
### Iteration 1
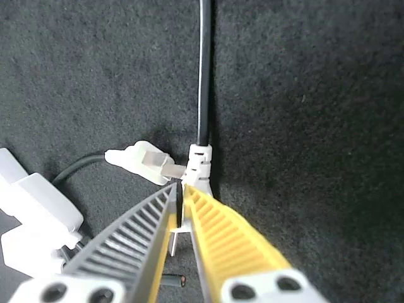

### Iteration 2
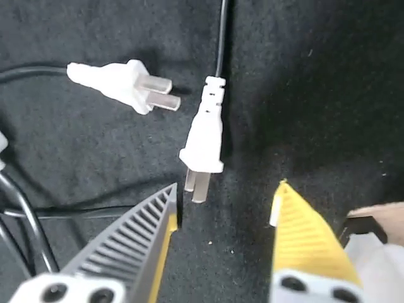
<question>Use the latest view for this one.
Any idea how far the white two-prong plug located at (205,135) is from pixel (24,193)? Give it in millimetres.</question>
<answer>117</answer>
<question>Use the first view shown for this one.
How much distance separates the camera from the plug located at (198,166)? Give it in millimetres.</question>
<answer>133</answer>
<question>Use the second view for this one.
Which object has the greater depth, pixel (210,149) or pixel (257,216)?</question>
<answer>pixel (257,216)</answer>
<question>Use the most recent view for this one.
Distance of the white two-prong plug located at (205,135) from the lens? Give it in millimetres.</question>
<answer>125</answer>
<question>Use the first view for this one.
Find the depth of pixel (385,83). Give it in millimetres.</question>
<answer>96</answer>
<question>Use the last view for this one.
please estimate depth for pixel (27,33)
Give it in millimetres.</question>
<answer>140</answer>
